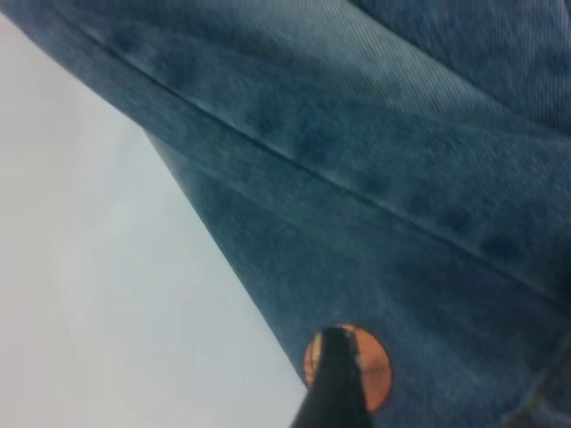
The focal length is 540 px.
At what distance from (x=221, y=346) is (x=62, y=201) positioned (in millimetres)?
87

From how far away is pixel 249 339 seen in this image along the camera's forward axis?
0.197 m

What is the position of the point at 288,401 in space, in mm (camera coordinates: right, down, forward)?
(3, 65, 194)

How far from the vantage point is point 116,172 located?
0.213 meters

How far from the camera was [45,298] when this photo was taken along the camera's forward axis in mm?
216

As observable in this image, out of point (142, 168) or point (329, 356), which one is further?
point (142, 168)

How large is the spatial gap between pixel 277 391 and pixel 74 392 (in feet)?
0.261

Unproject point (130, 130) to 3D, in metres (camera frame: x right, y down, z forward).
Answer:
(-0.059, -0.035, 0.215)

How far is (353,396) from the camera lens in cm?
9.4

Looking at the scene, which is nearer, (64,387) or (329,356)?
(329,356)

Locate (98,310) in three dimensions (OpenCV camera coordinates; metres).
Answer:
(-0.070, 0.035, 0.210)

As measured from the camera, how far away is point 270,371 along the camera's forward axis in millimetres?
195

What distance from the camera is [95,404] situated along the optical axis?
0.207 metres

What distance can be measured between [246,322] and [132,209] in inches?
2.45

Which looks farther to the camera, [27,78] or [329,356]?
[27,78]

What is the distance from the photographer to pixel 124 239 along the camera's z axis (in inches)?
8.24

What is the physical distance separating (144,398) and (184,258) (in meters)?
0.054

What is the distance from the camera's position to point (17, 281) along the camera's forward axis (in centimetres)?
22.1

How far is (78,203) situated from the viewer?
21.7cm

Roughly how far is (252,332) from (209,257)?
1.25 inches

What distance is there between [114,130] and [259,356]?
4.14 inches
